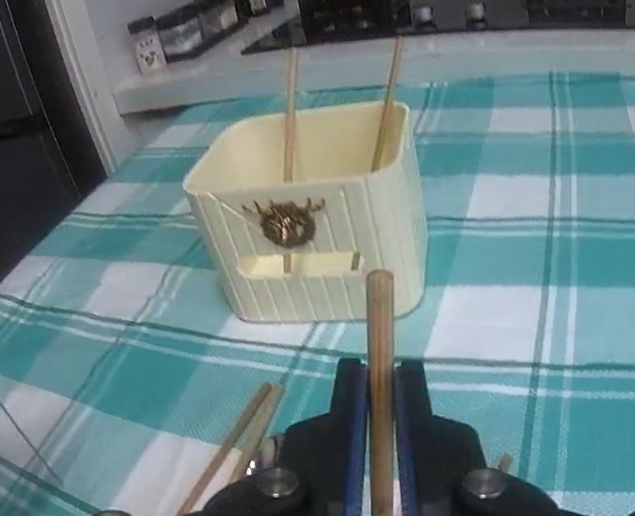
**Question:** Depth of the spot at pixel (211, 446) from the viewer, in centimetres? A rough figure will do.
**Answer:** 35 centimetres.

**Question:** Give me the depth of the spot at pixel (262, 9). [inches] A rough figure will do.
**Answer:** 48 inches.

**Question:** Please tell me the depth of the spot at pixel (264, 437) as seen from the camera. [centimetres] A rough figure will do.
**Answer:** 34 centimetres.

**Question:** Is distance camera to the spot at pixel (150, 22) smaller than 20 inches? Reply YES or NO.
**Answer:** NO.

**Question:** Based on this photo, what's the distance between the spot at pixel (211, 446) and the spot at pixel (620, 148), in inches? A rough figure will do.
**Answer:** 20 inches.

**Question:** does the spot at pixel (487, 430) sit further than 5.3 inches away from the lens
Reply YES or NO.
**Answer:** YES.

